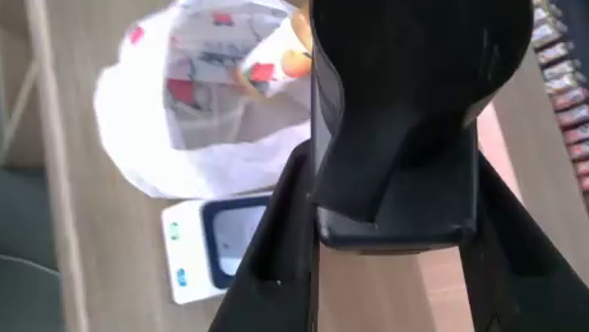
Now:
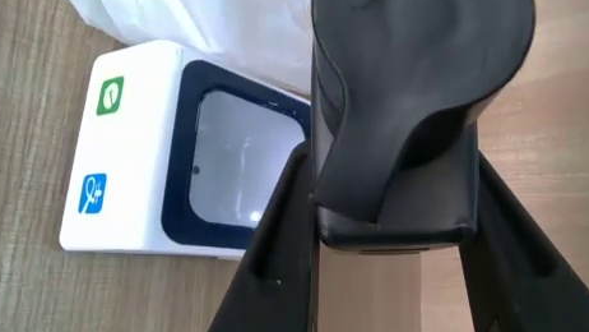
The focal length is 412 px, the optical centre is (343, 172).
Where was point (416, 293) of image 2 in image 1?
[421, 263]
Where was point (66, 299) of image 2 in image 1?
[186, 325]
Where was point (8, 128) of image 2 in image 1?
[139, 259]
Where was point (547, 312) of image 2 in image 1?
on the gripper
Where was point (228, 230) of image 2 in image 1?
hidden
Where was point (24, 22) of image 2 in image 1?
[130, 209]
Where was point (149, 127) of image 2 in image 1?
[194, 243]
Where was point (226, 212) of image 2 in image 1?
hidden
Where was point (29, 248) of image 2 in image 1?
[164, 307]
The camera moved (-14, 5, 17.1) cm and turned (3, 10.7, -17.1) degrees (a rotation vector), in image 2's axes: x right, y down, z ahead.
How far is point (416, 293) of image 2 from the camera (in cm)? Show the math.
In image 1: (421, 263)
Lens distortion: small
With the camera's turn undone = (421, 263) rotated by (-3, -10.7, 17.1) degrees = (311, 292)
Shift in x = 311 − 416 = -105 px
Pixels from centre = 311 − 343 = -32 px
Depth = (focal length × move right − pixels from centre × move ahead) / shift = (412 × (-14) − (-32) × 17.1) / (-105) = (-5768 − (-547.2)) / (-105) = -5220.8 / (-105) = 49.7 cm
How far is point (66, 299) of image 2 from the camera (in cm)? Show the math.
In image 1: (186, 325)
Lens distortion: small
With the camera's turn undone = (186, 325) rotated by (-3, -10.7, 17.1) degrees = (38, 295)
Shift in x = 38 − 66 = -28 px
Pixels from centre = 38 − 343 = -305 px
Depth = (focal length × move right − pixels from centre × move ahead) / shift = (412 × (-14) − (-305) × 17.1) / (-28) = (-5768 − (-5215.5)) / (-28) = -552.5 / (-28) = 19.7 cm
